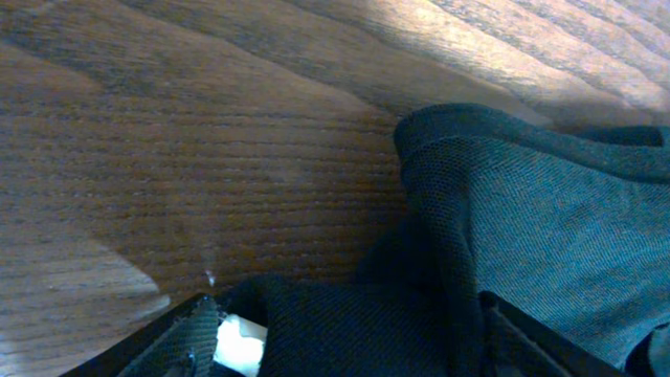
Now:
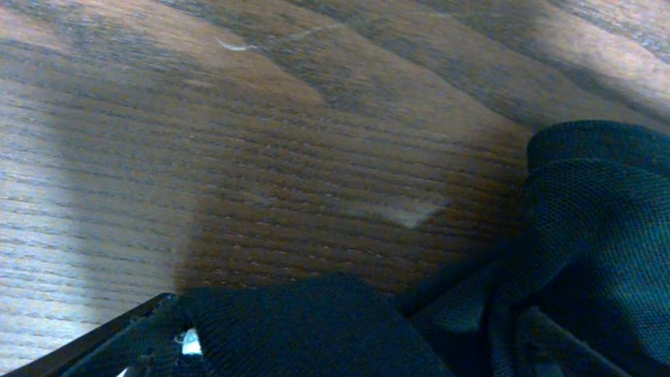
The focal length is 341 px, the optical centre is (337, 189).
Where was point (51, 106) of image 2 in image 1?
out of view
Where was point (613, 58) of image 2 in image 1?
[408, 13]
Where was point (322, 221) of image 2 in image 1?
[138, 224]
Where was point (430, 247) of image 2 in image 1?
[273, 227]
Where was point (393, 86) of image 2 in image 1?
[183, 61]
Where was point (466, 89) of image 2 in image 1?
[268, 56]
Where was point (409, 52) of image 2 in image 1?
[193, 22]
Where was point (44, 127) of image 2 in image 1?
out of view
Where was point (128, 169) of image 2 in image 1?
out of view
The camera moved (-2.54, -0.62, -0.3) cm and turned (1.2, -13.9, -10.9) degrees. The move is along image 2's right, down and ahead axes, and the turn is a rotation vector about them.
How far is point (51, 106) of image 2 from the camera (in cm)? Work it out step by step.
Match in image 1: out of view, so can't triangulate
Depth by eye ≈ 8.1 cm
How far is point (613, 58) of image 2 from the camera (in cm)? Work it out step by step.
Match in image 1: (408, 13)
Lens distortion: small
Without the rotation = (408, 13) rotated by (-1.2, 13.9, 10.9) degrees = (535, 31)
Disparity in x = 535 - 613 = -78 px
Pixels from centre = 535 - 337 = 198 px
Depth = (focal length * move right - pixels from centre * move ahead) / disparity = (341 * (-2.54) - 198 * (-0.3)) / (-78) = (-866.14 - (-59.4)) / (-78) = -806.74 / (-78) = 10.3 cm
